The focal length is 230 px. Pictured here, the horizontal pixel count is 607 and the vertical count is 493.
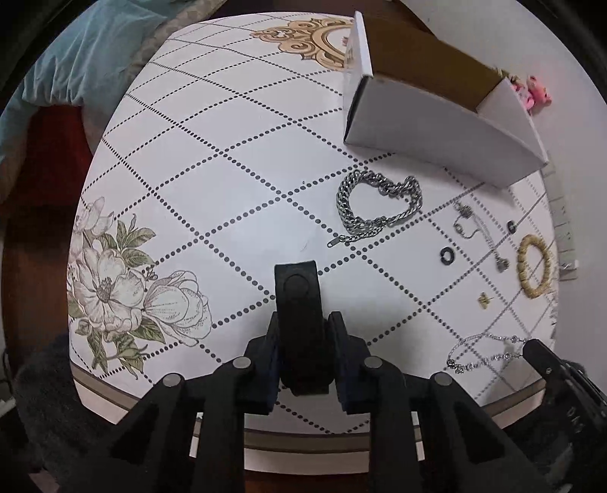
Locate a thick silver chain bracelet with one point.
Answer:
[343,206]

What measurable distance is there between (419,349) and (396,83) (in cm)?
18.8

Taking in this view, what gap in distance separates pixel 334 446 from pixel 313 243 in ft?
0.494

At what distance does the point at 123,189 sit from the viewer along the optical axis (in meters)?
0.150

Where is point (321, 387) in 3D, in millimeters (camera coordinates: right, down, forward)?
(7, 57, 92)

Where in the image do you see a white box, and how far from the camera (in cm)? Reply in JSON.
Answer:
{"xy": [436, 128], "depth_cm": 14.7}

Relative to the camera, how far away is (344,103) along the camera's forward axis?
17.2 cm

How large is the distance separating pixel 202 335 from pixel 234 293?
3.7cm

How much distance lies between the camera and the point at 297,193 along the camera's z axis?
0.524ft

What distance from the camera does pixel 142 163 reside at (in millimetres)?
155

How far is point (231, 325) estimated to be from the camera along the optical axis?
0.142m

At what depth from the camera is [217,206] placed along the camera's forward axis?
0.505 feet

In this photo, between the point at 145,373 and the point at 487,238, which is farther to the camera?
the point at 487,238

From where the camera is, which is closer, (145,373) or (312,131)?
(145,373)

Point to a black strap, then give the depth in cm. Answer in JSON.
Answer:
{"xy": [299, 303], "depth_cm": 9.7}

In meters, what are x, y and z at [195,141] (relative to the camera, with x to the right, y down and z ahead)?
(-0.092, -0.097, 0.161)

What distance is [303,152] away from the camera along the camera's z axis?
0.544 feet

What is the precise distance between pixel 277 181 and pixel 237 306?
0.091 metres

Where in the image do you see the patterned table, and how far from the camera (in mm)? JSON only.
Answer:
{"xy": [227, 151], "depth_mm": 162}

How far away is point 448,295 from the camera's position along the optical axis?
15.7 centimetres
